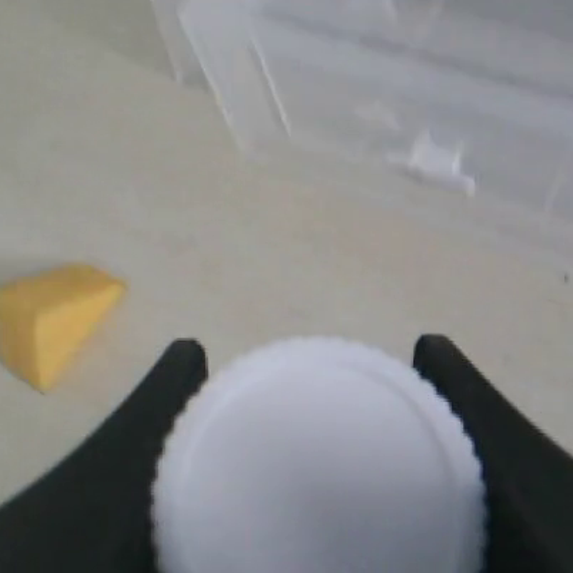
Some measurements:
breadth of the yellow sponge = 53 millimetres.
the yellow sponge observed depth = 369 millimetres.
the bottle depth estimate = 79 millimetres.
